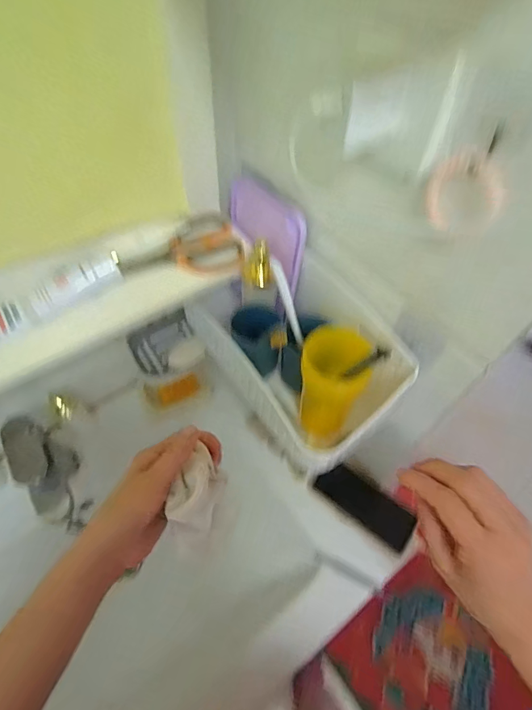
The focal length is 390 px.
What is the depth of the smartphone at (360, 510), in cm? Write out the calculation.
Edge pixels: (323, 472), (410, 540)
Actual size parallel to the image plane ~ 17.0 cm
Apparent size = sqrt((410 - 323)**2 + (540 - 472)**2) = 110 px
Depth = focal length * actual size / apparent size = 390 * 17.0 / 110 = 60.3 cm
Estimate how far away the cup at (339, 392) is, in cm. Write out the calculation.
Edge pixels: (330, 325), (326, 448)
Actual size parallel to the image plane ~ 13.8 cm
Apparent size = sqrt((330 - 326)**2 + (448 - 325)**2) = 123 px
Depth = focal length * actual size / apparent size = 390 * 13.8 / 123 = 43.8 cm
